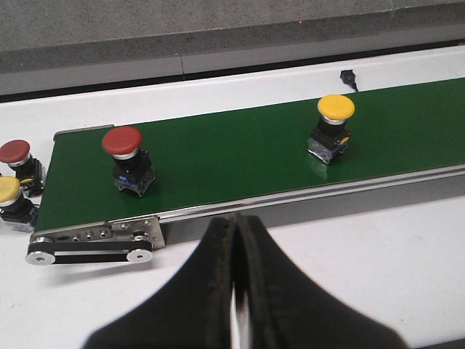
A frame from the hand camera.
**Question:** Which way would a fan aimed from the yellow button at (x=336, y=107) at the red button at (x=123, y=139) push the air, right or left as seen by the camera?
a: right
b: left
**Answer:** b: left

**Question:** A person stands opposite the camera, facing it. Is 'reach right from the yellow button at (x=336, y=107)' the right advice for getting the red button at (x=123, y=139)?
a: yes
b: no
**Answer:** a: yes

